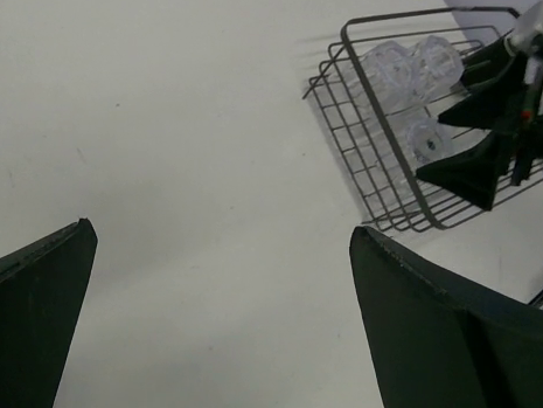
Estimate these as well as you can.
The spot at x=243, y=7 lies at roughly 587 millimetres from the camera.
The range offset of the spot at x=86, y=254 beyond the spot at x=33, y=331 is 35 millimetres.
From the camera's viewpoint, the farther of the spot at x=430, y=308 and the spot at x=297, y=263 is the spot at x=297, y=263.
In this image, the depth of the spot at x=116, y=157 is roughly 438 millimetres.
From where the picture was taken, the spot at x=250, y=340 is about 452 millimetres away.
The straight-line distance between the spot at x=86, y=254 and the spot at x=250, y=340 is 334 millimetres.
